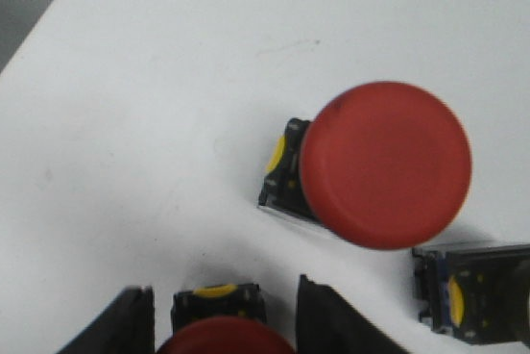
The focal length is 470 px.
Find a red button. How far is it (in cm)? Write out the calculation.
Position in the image: (386, 156)
Endpoints: (300, 165), (470, 165)
Apparent size = 470 − 300 = 170 px
True size ≈ 3.8 cm
Depth = focal length × true size ÷ apparent size = 470 × 3.8 ÷ 170 = 10.5 cm
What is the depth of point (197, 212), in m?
0.177
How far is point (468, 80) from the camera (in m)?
0.186
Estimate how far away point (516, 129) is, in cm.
18.6
